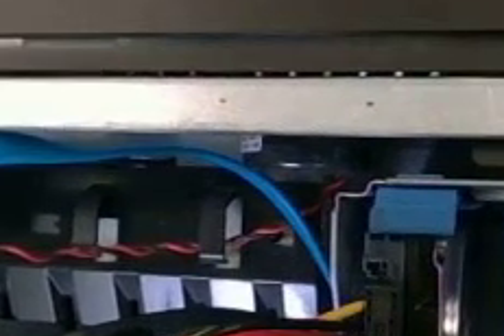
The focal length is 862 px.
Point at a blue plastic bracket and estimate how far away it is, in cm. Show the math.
Location: (413, 206)
Opposite edges: (370, 210), (457, 213)
Span in pixels = sqrt((457 - 370)^2 + (213 - 210)^2) = 87 px
Actual span ≈ 1.7 cm
Distance from the camera = focal length * actual span / span in pixels = 862 * 1.7 / 87 = 16.8 cm
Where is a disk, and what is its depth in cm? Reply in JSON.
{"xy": [402, 293], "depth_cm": 17.3}
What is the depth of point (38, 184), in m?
0.247
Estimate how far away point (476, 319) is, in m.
0.203
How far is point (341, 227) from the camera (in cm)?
17.6
